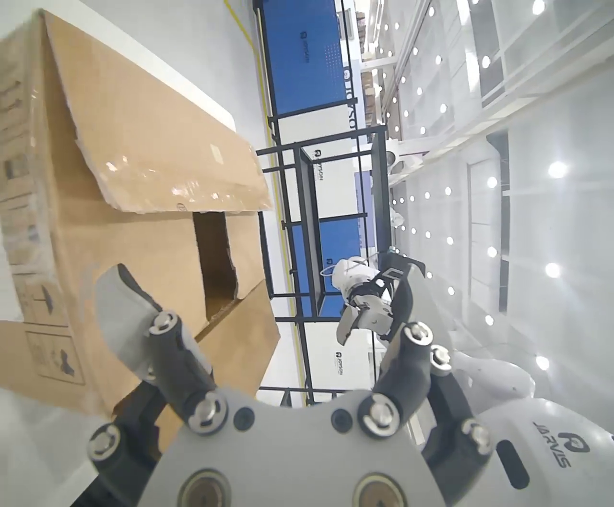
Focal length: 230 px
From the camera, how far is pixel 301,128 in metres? Around 2.916 metres.
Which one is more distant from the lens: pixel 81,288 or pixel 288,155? Pixel 288,155.
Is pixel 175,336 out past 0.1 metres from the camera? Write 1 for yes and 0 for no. 0
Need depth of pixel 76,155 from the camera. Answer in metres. Around 0.123 metres.
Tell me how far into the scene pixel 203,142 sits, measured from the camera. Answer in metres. Around 0.221 metres.
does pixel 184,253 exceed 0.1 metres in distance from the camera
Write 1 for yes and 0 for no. 1
